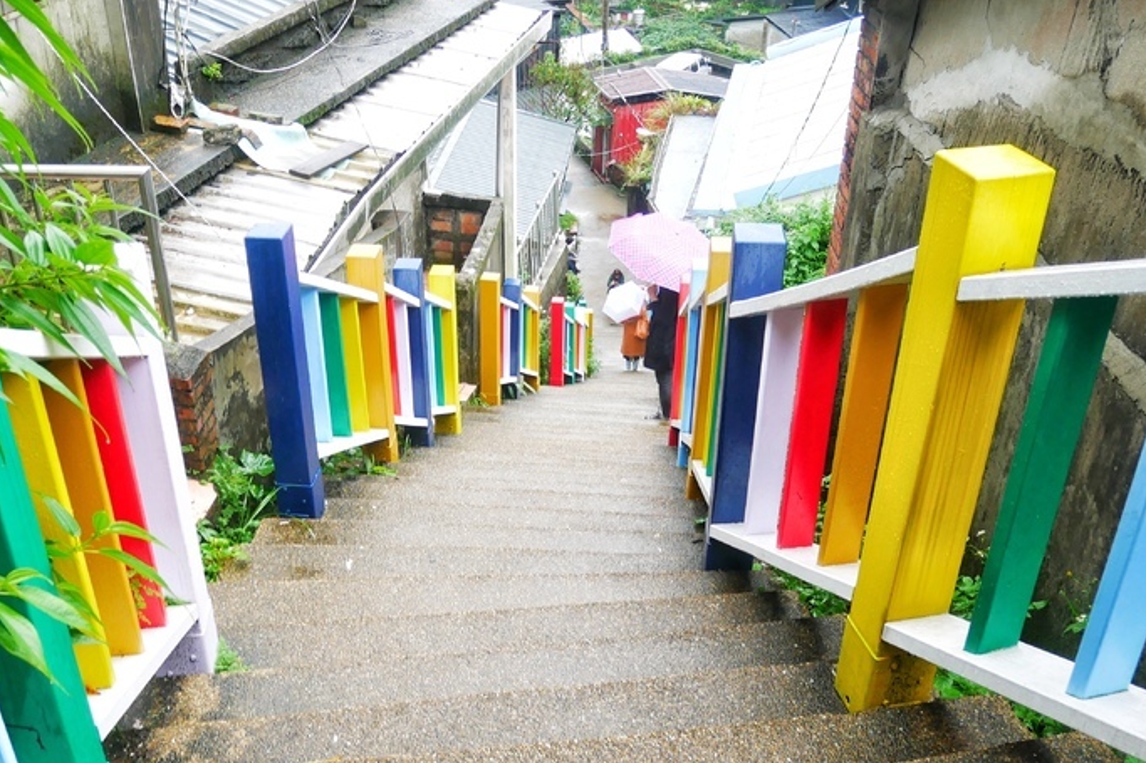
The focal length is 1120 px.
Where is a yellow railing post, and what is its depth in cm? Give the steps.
Position in the image: (940, 410)
Endpoints: (873, 703), (1002, 146)
Size in pixels = sqrt((1002 - 873)^2 + (703 - 146)^2) = 572 px
Actual size ≈ 92.9 cm
Depth = focal length * actual size / size in pixels = 1120 * 92.9 / 572 = 181.9 cm
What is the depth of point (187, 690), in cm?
231.5
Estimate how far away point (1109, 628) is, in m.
1.568
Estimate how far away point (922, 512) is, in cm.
188.1
